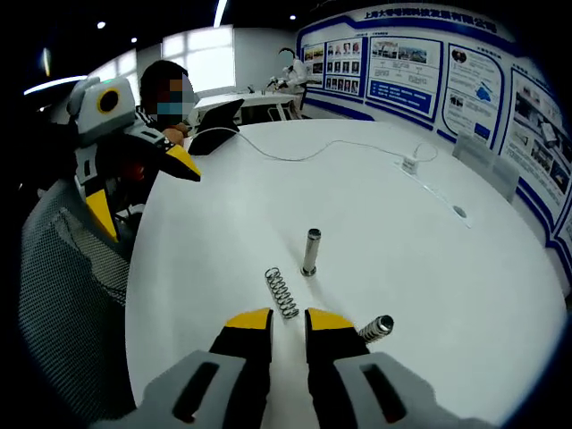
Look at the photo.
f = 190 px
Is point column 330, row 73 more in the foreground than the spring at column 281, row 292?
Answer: nope
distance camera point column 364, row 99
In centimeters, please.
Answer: 225.7cm
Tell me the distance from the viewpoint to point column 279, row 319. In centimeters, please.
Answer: 15.6cm
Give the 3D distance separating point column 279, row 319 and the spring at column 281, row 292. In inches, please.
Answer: 1.1in
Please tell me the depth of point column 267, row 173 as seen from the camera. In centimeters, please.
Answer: 35.3cm
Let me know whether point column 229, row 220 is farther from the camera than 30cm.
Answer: nope
